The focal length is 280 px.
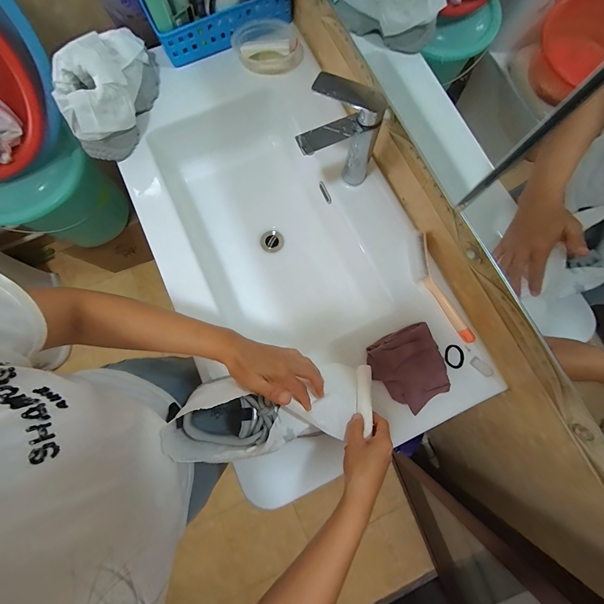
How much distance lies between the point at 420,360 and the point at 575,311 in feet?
0.86

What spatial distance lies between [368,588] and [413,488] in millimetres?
433

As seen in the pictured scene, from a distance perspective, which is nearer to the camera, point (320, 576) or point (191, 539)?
point (320, 576)

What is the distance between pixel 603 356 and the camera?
38.1 cm

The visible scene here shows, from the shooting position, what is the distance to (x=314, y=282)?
0.71 metres

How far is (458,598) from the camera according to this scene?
116.6 cm

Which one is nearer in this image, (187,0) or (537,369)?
(537,369)

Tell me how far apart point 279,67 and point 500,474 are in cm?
110.5

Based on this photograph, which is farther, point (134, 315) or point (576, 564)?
point (576, 564)

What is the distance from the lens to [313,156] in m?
0.77

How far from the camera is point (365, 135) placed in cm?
47.7

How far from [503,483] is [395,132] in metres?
0.84

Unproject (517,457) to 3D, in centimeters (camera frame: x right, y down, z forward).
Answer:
(45.6, 32.9, 59.1)

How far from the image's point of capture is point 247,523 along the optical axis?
3.886 ft

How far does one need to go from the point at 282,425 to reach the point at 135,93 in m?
0.71

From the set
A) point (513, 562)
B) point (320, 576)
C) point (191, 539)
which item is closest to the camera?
point (320, 576)

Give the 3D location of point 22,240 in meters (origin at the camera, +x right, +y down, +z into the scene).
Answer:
(-1.159, -0.255, 1.159)

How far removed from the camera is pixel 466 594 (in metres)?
1.18

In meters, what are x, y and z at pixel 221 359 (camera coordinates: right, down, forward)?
(-0.109, 0.078, 0.379)

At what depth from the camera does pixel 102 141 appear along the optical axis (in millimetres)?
540

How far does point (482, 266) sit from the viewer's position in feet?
1.47

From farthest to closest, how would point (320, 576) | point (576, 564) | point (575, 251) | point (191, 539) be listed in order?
point (191, 539) > point (576, 564) > point (575, 251) > point (320, 576)

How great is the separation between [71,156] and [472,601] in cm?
214.0
